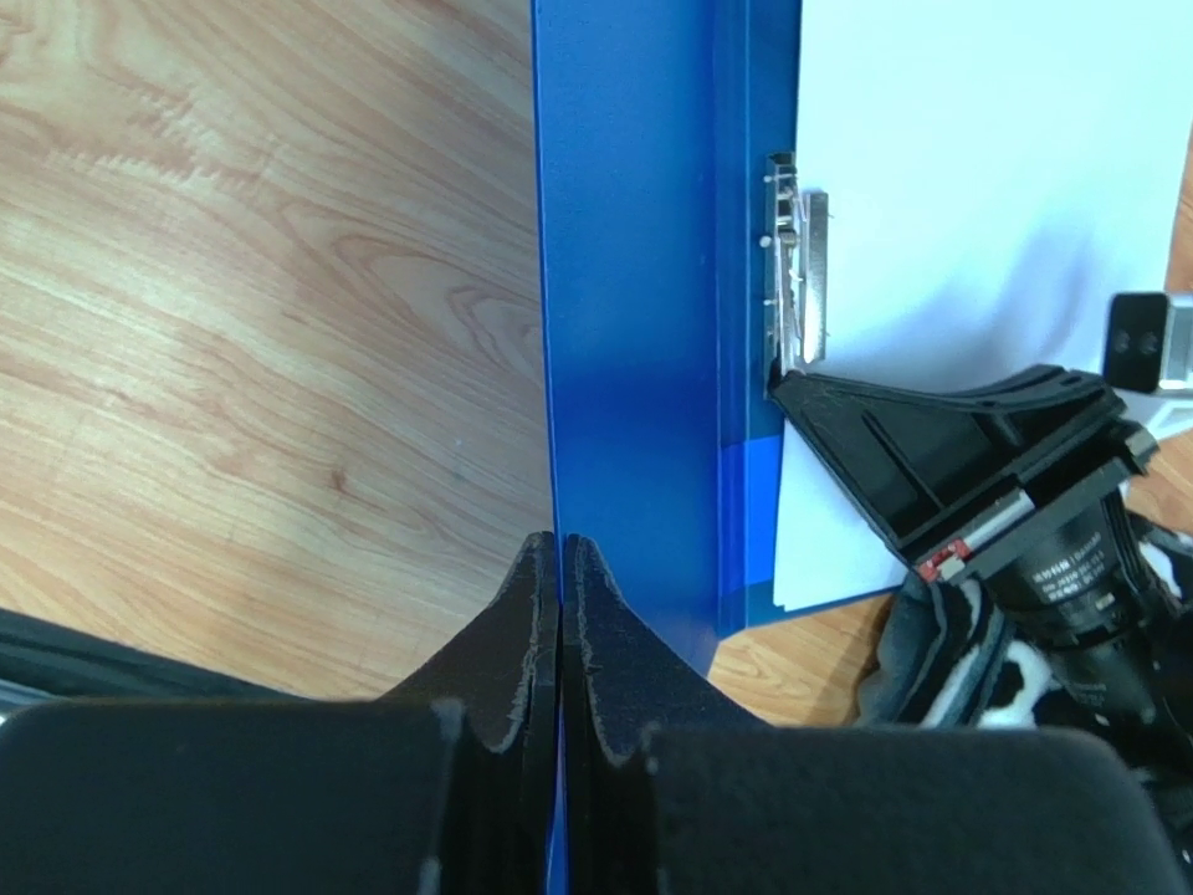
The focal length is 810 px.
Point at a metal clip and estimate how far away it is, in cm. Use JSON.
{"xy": [794, 209], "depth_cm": 32.3}
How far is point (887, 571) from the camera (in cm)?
39.8
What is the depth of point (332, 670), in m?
0.320
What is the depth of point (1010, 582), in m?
0.327
